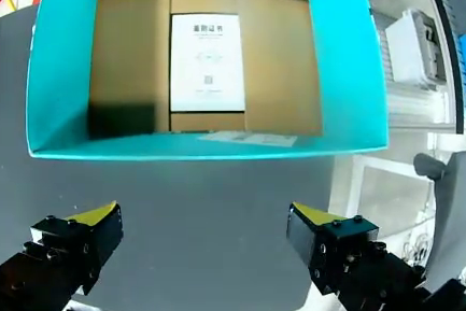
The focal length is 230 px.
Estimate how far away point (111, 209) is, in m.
0.101
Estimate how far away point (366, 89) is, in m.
0.226
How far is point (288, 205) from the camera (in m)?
0.354
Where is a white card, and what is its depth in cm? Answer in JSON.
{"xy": [207, 61], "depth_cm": 34.5}
